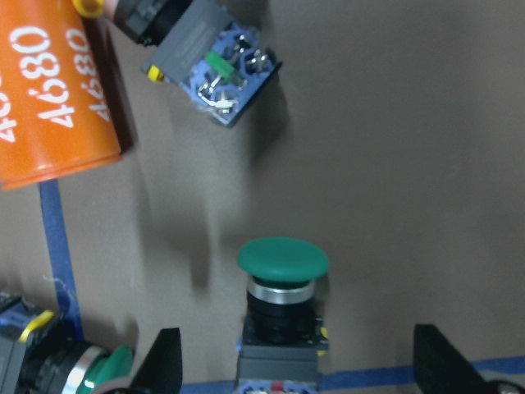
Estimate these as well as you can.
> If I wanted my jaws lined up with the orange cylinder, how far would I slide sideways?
left: 83 mm
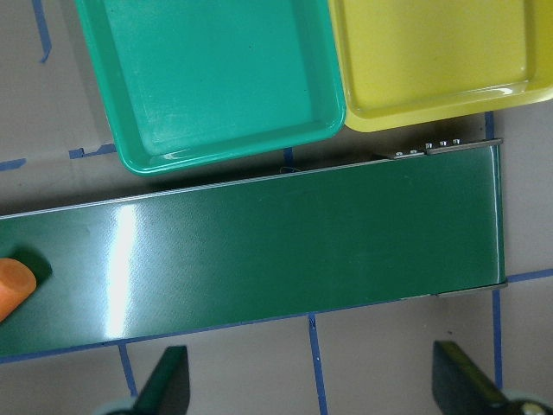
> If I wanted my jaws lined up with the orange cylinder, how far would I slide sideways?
left: 270 mm
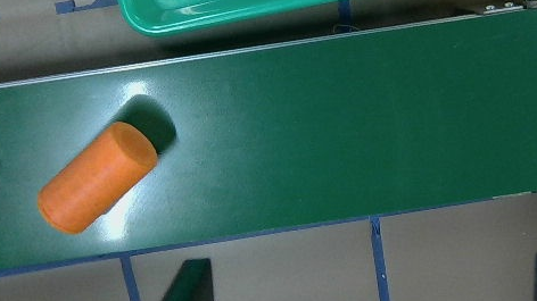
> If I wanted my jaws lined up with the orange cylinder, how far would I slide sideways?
left: 167 mm
